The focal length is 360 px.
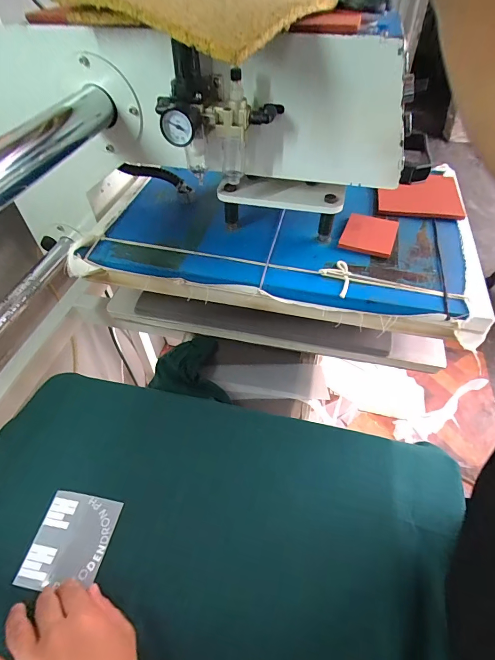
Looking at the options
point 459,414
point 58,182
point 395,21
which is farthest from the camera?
point 459,414

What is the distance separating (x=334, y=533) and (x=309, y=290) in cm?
30.2

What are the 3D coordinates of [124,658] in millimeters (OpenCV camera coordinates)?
(-100, 269, 294)

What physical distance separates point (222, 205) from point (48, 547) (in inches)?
19.49

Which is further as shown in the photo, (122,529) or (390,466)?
(390,466)

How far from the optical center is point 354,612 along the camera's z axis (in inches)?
14.54

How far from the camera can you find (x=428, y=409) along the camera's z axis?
1448mm

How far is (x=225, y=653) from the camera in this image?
33.9 cm

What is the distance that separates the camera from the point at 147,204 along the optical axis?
0.649 m

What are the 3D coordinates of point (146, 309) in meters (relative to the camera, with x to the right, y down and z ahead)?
(-0.181, -0.036, 0.642)

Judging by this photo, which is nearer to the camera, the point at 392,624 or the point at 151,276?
the point at 392,624

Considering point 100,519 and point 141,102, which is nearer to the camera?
point 100,519

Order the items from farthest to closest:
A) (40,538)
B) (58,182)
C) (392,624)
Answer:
1. (58,182)
2. (40,538)
3. (392,624)

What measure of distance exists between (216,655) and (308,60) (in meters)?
0.637

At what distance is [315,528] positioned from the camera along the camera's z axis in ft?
1.382

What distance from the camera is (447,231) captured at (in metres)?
0.574

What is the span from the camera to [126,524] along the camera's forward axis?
0.411m

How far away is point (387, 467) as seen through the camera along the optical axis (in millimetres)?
450

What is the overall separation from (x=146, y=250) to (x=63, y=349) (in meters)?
0.589

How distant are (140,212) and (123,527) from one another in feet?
1.649

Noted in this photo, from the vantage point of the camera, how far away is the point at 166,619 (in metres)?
0.352

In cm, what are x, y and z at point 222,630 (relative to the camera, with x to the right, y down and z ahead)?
(-2.5, 29.7, 35.4)

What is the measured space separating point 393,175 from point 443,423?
1.254m
